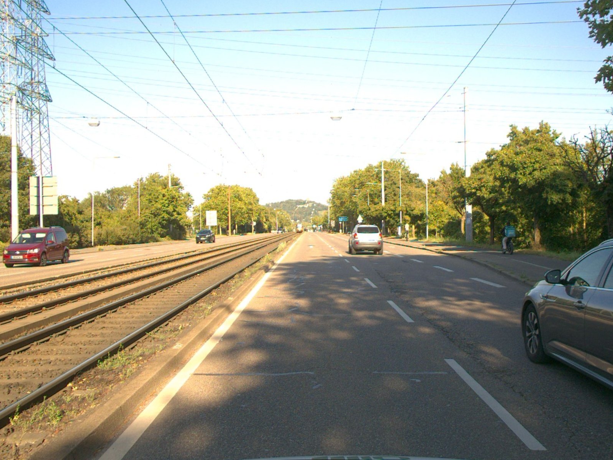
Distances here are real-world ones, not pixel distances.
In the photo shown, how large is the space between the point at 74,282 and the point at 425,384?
16.7 m

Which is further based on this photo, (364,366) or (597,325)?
(364,366)

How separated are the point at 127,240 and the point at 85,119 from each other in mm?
35347

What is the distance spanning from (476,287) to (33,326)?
10598mm

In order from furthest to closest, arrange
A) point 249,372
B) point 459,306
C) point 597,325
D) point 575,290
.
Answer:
point 459,306 > point 249,372 > point 575,290 > point 597,325

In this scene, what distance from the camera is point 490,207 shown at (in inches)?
1564

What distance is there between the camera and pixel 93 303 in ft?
44.7

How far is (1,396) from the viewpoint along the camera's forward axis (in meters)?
6.66

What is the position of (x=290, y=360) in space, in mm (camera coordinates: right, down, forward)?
(-192, 1512, 7566)

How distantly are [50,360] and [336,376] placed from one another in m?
4.06

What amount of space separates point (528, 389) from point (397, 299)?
7.74 m

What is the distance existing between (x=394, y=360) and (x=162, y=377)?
9.18ft

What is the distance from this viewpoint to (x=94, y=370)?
283 inches

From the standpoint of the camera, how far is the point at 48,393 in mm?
6804

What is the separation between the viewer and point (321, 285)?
56.3 feet

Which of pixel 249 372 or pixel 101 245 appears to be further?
pixel 101 245

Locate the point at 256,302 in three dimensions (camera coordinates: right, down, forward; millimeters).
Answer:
(-1056, 1464, 13209)

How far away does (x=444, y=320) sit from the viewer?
35.0 ft

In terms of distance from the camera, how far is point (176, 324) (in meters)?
11.1

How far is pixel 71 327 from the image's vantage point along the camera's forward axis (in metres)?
10.5

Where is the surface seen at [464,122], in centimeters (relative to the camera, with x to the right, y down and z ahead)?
(1212, -785, 4683)

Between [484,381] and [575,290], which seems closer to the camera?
[575,290]

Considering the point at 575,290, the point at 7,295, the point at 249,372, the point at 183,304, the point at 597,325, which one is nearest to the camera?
the point at 597,325
